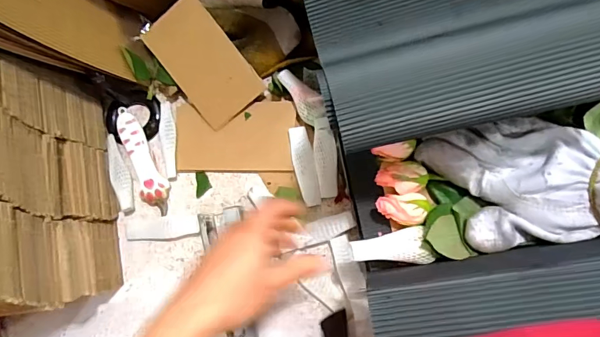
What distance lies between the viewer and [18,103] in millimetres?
387

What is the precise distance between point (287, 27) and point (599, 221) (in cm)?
35.1

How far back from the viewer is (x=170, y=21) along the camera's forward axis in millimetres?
477

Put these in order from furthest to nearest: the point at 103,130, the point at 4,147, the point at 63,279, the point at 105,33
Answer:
the point at 103,130
the point at 105,33
the point at 63,279
the point at 4,147

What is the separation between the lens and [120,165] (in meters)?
0.504

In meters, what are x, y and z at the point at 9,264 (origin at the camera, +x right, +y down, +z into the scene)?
(-0.233, 0.077, 0.343)

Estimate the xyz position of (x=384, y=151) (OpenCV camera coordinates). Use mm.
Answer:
(78, -16, 388)

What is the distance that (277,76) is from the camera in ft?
1.547

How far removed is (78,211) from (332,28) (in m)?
0.311

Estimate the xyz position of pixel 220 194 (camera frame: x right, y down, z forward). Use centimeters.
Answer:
(-9.2, 3.1, 49.5)

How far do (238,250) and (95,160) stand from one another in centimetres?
24.5

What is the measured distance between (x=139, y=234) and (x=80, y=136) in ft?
0.421

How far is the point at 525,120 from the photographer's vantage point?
0.380 m

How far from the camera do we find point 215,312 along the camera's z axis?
1.013 feet

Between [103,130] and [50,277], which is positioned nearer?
[50,277]

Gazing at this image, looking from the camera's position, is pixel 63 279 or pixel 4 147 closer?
pixel 4 147

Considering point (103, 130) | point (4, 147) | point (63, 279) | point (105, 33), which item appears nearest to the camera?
point (4, 147)

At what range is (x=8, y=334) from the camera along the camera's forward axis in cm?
50.5

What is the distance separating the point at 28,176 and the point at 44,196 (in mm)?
25

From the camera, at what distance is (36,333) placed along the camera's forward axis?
51.5 cm

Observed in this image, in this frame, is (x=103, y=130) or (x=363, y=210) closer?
(x=363, y=210)

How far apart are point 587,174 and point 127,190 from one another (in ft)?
1.523

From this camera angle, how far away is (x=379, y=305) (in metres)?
0.268
